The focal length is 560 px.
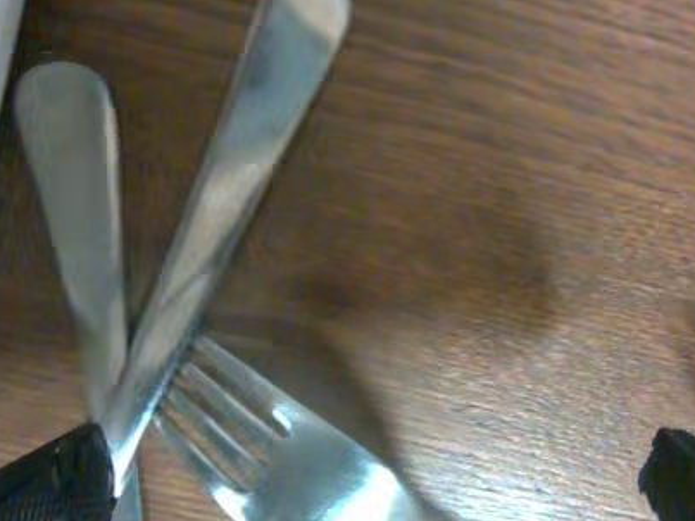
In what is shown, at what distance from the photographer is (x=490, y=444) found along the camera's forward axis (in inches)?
4.85

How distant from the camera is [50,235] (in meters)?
0.119

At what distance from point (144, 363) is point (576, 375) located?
0.094m

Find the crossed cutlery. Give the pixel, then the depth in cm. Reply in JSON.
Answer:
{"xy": [121, 366], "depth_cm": 12.0}

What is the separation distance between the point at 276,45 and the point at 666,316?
0.105 metres

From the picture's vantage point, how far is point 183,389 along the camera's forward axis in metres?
0.121

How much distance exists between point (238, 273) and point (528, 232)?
0.063 meters

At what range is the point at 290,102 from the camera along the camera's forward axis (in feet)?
0.388

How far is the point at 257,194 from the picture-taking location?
0.392 ft

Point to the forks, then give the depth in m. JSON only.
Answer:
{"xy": [290, 478], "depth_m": 0.121}

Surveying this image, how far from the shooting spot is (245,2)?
4.63 inches

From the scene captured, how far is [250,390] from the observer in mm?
121

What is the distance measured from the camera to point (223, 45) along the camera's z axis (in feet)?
0.387

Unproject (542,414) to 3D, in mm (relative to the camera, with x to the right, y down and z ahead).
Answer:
(44, 35, 123)

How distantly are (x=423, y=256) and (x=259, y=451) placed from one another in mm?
55

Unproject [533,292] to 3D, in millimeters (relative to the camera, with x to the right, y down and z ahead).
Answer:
(41, 7, 122)
